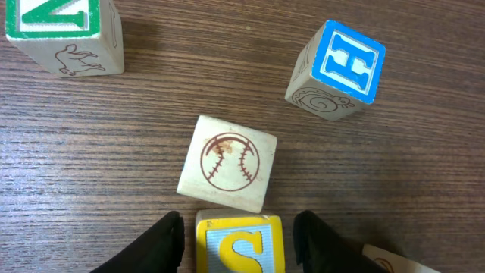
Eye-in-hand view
Relative to the camera, the yellow letter block sits at a depth of 8 centimeters.
